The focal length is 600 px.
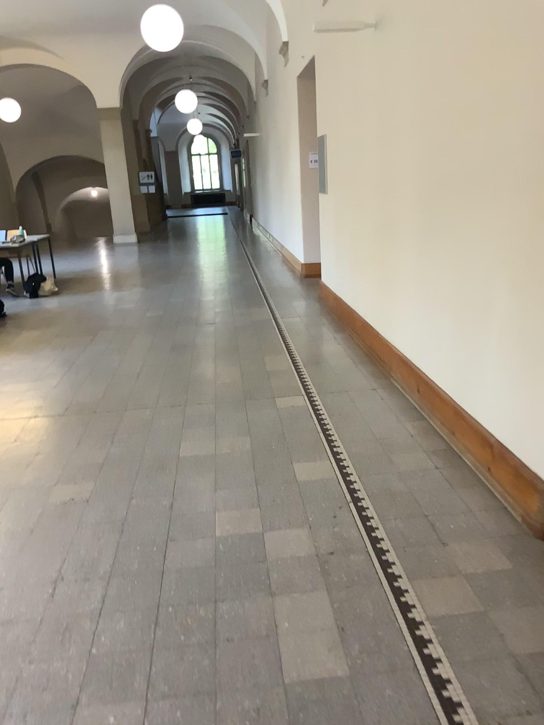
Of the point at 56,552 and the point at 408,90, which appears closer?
the point at 56,552

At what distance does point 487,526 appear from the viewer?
246cm

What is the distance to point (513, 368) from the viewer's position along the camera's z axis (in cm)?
259

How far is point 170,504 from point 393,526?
3.31ft

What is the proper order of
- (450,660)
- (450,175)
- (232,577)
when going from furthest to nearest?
(450,175) > (232,577) > (450,660)

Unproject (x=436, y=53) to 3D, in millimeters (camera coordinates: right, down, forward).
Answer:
(850, -1545, 3102)

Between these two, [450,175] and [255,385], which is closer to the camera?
[450,175]

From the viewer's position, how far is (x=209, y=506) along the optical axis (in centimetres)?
274

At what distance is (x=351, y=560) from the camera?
2.31m

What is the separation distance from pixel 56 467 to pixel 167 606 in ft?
4.43

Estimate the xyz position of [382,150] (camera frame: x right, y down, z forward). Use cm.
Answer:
(79, -145, 427)

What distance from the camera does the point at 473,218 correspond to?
2855mm

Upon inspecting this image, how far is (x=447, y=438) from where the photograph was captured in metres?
3.26

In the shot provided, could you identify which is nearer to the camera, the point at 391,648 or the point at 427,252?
the point at 391,648

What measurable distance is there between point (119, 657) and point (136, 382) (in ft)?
9.02

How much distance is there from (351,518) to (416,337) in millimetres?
1633

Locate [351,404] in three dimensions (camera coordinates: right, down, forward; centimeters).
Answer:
(52, 32, 387)

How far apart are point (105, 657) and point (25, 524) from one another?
97cm

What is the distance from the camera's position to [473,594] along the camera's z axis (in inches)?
81.9

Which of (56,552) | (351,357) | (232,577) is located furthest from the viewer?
(351,357)

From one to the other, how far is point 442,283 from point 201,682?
2.36 m

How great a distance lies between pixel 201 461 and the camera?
318cm

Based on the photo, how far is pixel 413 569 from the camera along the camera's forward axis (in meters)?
2.23
